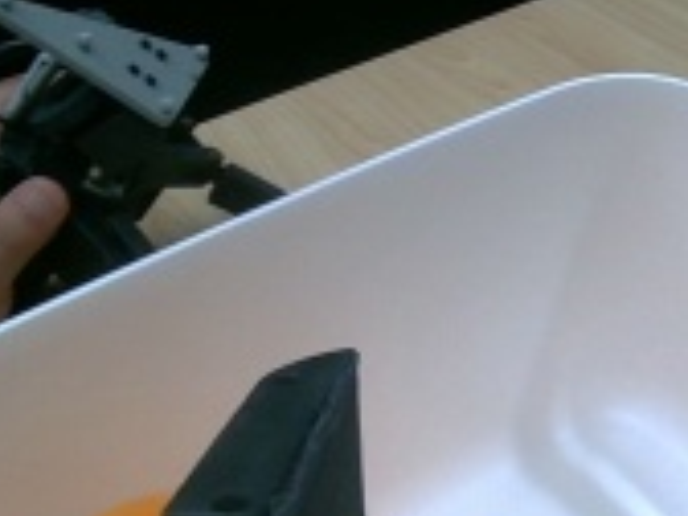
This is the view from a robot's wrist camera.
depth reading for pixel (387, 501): 325 millimetres.
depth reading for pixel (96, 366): 238 millimetres.
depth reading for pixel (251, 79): 1535 millimetres.
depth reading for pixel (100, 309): 232 millimetres.
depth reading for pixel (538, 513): 318 millimetres.
